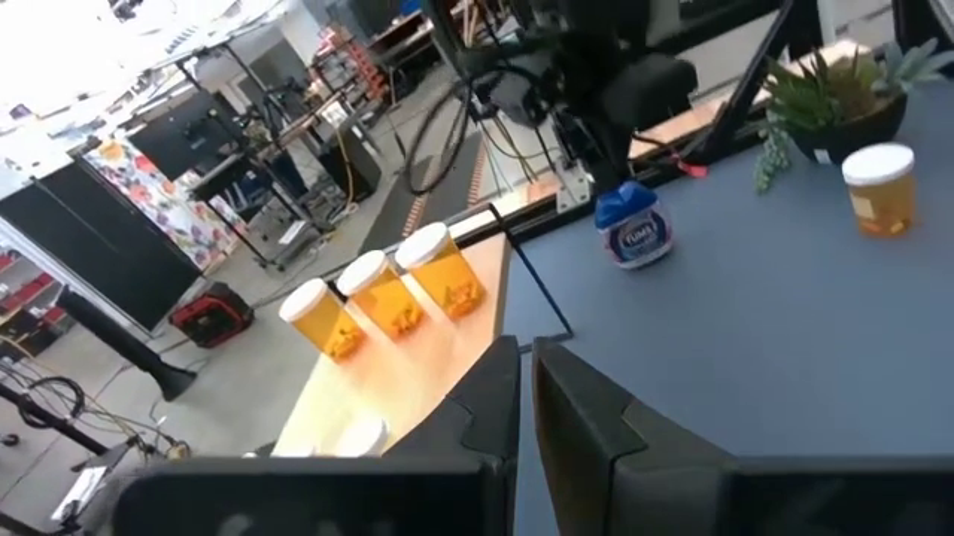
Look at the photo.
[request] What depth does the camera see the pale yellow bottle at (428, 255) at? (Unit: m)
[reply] approximately 0.357 meters
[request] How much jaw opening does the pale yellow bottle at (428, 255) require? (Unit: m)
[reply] approximately 0.039 meters
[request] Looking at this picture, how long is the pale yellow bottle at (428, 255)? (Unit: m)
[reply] approximately 0.075 meters
